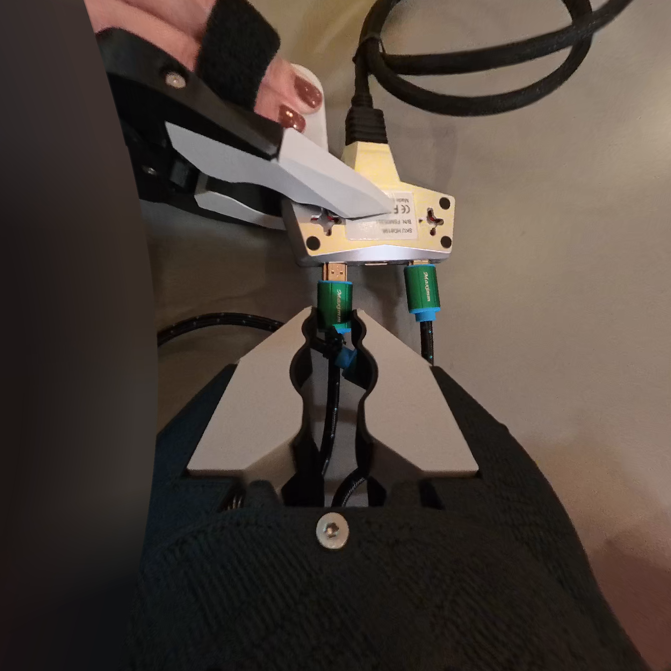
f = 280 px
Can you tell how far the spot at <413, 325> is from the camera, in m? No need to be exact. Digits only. 0.18
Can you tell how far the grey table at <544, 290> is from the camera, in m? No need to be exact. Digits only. 0.19
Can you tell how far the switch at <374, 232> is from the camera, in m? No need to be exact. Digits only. 0.15
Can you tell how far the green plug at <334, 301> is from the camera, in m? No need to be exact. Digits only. 0.15
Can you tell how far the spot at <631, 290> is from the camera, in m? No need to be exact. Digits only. 0.19
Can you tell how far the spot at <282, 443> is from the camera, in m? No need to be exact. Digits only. 0.07
